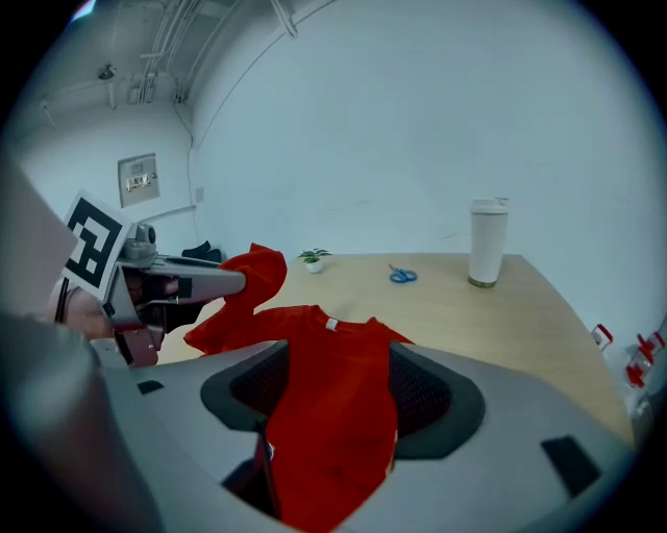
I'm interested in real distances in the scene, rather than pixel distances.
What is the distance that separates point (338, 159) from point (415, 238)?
1.439 feet

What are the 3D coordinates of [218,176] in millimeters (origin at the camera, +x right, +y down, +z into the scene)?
(-1026, -793, 1100)

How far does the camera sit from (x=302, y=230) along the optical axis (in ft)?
2.68

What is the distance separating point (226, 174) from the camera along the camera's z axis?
1.02 m

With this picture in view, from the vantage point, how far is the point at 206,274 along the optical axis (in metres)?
0.12

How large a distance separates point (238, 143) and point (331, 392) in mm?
1386

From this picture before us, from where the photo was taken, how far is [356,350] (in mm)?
214

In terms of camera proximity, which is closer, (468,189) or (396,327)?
(396,327)

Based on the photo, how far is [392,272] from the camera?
1.504 feet

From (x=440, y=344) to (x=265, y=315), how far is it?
12.99 inches

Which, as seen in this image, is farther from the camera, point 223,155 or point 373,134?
point 223,155

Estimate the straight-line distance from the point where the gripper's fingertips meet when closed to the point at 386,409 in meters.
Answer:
0.11

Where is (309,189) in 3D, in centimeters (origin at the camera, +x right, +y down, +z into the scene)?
(-12.1, -36.2, 70.3)

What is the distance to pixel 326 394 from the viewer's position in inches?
6.19

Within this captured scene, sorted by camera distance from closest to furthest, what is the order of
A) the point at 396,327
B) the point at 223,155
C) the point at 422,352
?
the point at 422,352 → the point at 396,327 → the point at 223,155

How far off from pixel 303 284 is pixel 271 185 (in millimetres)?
666

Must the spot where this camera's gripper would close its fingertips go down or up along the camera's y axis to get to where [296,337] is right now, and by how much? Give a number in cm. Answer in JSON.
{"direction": "down", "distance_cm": 7.3}

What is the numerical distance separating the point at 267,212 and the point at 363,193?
630 millimetres

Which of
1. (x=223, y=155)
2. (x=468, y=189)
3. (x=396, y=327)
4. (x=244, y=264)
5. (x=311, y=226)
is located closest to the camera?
(x=244, y=264)

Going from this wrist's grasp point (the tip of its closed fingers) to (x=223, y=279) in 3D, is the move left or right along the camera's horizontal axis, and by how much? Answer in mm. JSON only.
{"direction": "left", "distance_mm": 101}

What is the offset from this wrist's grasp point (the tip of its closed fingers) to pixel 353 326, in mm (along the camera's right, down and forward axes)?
(41, 55, 164)

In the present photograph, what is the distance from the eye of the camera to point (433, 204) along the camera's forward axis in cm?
46.6

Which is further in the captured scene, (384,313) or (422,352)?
(384,313)

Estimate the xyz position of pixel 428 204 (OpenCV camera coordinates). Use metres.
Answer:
(0.322, -0.210, 0.474)

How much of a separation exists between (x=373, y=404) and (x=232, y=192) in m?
1.44

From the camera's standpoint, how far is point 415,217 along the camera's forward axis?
1.689 feet

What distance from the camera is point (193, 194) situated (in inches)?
54.31
